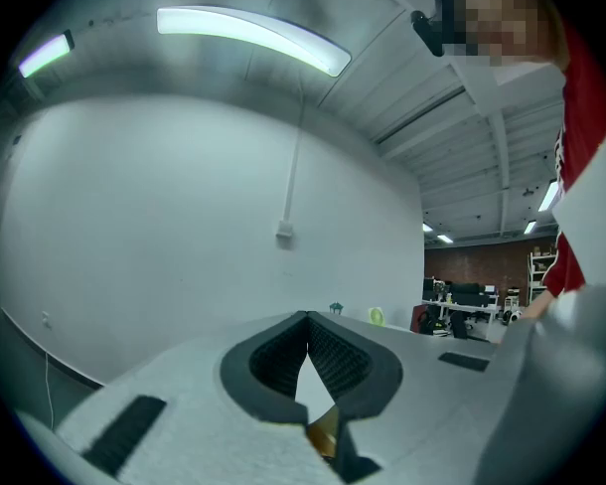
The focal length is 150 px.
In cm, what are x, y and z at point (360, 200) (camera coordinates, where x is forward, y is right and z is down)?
(123.8, 50.3, -37.2)

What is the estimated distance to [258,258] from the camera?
838 mm

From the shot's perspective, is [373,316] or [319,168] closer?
[373,316]

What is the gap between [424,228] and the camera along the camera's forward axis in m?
2.990

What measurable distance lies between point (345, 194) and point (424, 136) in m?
1.051

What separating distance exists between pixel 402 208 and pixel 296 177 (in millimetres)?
1376

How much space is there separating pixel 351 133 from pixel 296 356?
1.793 metres

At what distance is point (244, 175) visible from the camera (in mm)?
838

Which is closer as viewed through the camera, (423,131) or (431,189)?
(423,131)

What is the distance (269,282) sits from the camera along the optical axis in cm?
85.2

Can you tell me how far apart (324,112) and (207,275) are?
168.3 cm

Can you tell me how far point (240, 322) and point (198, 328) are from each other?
0.239 metres

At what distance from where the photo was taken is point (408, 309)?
1.483 meters

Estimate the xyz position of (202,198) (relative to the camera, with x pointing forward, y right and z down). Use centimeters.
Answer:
(72.4, -56.0, -24.3)

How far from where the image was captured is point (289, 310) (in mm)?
885

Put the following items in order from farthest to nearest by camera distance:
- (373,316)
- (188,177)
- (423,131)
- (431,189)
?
(431,189)
(423,131)
(373,316)
(188,177)

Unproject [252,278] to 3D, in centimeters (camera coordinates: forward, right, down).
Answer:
(81.3, -28.3, 20.6)

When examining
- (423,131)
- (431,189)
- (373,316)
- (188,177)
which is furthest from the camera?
(431,189)

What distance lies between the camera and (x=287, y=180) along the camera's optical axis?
37.63 inches

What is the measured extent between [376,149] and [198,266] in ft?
6.606

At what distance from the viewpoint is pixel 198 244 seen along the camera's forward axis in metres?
0.703

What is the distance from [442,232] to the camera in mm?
4015

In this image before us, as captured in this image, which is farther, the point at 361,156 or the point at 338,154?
the point at 361,156
